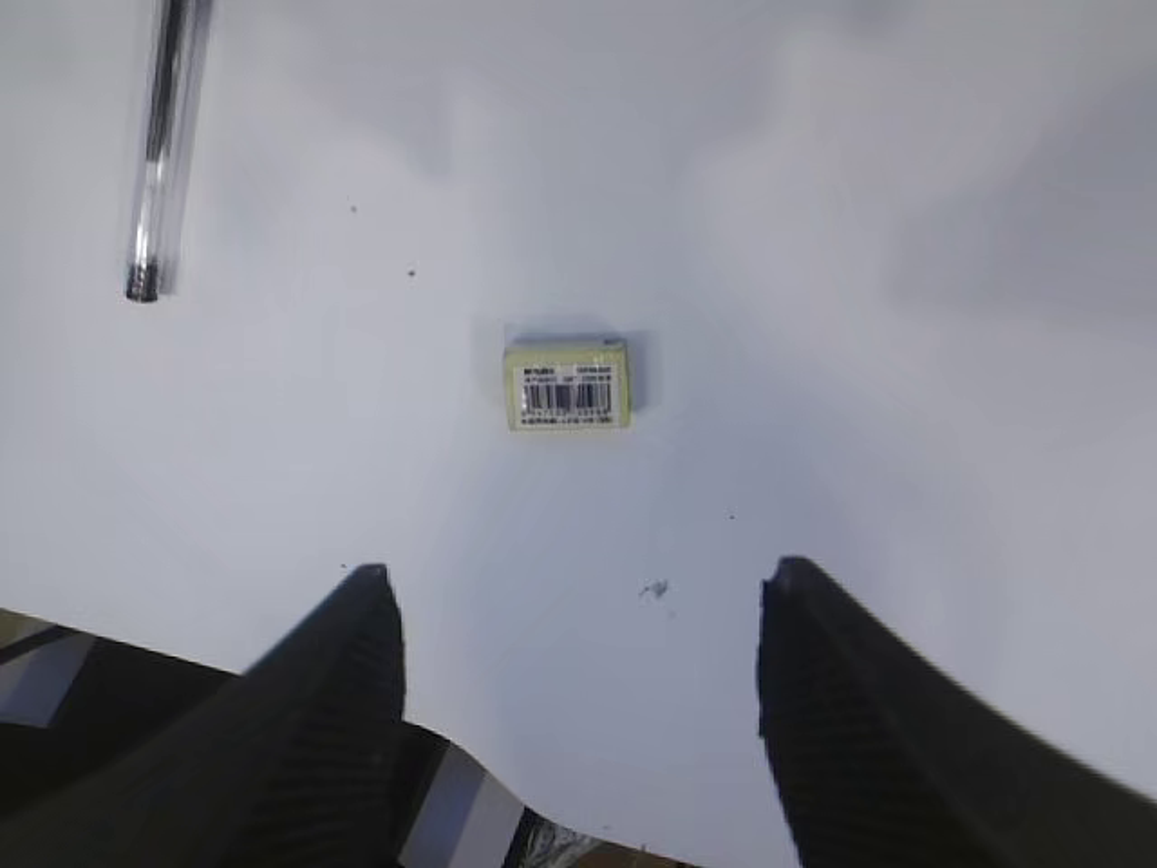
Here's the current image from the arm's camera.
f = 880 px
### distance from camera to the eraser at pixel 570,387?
It's about 0.229 m away.

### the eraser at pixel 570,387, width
That'd be about 0.033 m.

